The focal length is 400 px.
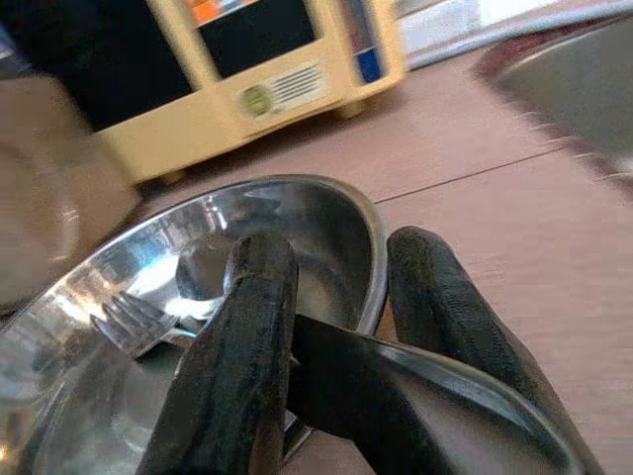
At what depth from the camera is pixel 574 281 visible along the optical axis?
123 millimetres

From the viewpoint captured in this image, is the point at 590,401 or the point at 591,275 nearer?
the point at 590,401

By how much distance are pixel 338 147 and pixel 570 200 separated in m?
0.146

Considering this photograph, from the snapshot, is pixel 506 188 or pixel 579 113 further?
pixel 579 113

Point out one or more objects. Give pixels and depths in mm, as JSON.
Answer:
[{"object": "bowl", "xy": [198, 294], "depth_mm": 181}]

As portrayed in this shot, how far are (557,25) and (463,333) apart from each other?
345 millimetres

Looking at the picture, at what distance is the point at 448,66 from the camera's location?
321mm

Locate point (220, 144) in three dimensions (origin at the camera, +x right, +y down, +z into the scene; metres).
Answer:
(-0.069, -0.064, 0.274)

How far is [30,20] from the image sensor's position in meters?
0.237

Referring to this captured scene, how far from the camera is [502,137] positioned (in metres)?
0.207

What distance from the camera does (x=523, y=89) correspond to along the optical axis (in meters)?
0.310

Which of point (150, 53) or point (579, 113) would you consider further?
point (579, 113)

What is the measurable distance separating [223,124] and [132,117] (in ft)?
0.200

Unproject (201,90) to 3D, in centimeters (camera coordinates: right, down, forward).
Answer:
(-7.7, -9.4, 25.4)

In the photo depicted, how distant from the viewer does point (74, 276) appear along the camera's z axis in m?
0.189

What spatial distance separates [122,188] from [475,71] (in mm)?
267

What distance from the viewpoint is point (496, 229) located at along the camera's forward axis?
15.4cm

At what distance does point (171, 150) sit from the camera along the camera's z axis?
0.910 ft
